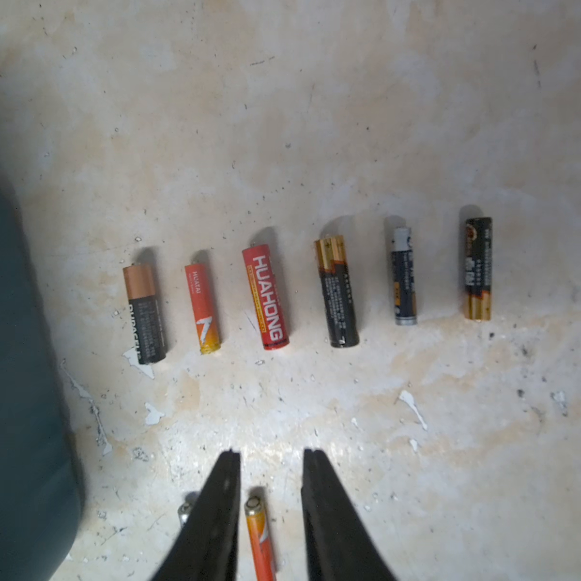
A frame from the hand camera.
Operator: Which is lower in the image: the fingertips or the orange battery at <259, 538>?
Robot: The orange battery at <259, 538> is lower in the image.
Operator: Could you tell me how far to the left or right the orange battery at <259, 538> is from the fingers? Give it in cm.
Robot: 0.4 centimetres left.
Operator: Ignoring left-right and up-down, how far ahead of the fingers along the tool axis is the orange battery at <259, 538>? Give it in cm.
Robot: 3.4 centimetres in the pointing direction.
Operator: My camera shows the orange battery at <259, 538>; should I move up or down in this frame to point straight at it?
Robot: That's a move down.
